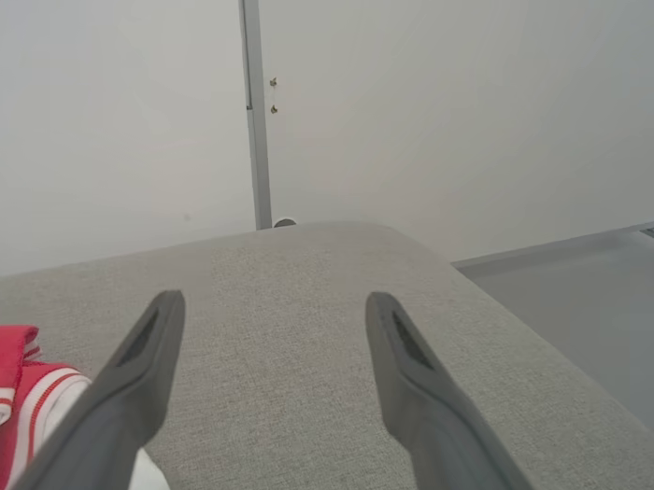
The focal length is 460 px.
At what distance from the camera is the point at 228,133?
62.1 centimetres

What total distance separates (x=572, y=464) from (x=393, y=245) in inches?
10.27

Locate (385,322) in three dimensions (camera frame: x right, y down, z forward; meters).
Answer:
(0.012, 0.016, 0.099)

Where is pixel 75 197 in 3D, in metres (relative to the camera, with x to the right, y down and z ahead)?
(-0.330, -0.061, 0.574)

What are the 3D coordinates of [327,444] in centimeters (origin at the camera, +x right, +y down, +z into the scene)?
(-0.1, 11.4, 27.3)

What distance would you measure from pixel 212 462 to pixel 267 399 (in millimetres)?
53

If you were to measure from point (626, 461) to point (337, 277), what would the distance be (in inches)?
9.20

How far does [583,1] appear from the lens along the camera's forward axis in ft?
2.717

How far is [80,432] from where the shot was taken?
70mm

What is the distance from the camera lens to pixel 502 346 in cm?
36.0

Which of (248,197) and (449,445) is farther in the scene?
(248,197)

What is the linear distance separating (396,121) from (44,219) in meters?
0.566

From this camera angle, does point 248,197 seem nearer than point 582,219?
Yes

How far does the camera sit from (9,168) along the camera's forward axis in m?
0.524

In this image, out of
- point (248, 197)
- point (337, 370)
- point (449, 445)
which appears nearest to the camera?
point (449, 445)

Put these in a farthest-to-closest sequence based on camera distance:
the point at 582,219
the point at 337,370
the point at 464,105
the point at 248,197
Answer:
1. the point at 582,219
2. the point at 464,105
3. the point at 248,197
4. the point at 337,370

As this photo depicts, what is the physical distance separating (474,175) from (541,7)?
301 mm

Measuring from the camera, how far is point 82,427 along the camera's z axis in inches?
2.76

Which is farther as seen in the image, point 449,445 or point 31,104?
point 31,104

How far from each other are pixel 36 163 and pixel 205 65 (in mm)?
244

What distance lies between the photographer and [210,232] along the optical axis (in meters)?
0.676

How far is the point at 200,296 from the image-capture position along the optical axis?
0.388 meters

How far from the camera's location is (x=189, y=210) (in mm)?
647
